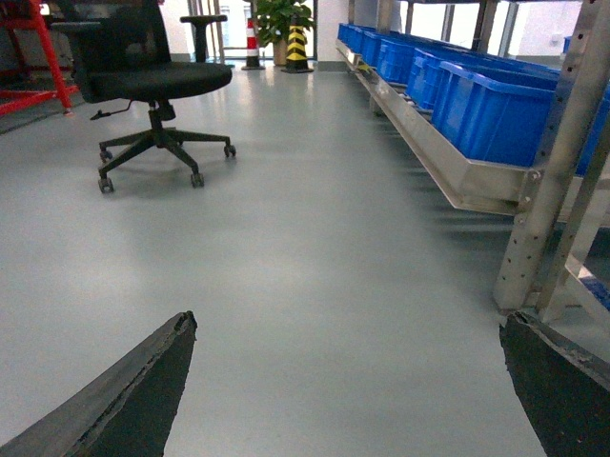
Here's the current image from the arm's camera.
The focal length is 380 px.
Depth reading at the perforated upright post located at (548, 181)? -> 73.9 cm, roughly.
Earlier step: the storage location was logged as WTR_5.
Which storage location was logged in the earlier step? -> The logged storage location was WTR_5.
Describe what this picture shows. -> A gripper's two dark fingertips are seen over a smooth grey floor, with a black swivel chair on the left and a metal rack of blue bins on the right.
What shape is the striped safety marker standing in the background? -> Roughly a cone
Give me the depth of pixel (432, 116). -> 109.8 cm from the camera.
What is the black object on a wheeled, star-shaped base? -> It is a swivel office chair.
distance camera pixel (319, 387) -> Around 75.7 cm.
